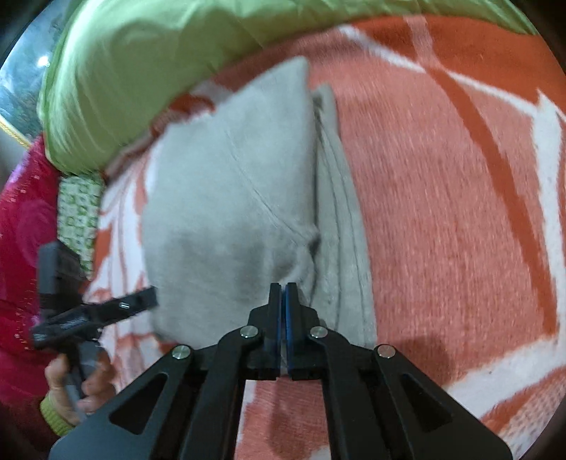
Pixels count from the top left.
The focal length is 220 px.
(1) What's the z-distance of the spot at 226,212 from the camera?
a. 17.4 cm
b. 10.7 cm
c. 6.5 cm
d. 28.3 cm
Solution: a.
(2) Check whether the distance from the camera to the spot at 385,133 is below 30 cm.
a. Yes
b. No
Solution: a.
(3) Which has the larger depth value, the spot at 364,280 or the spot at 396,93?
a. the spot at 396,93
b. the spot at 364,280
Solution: a.
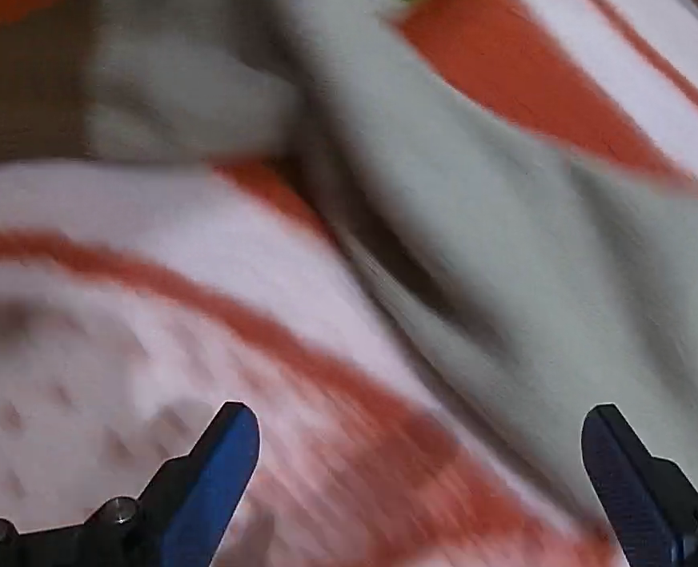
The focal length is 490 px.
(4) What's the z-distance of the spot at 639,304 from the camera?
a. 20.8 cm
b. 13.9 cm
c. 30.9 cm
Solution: b.
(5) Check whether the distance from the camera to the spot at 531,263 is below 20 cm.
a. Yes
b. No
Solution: a.
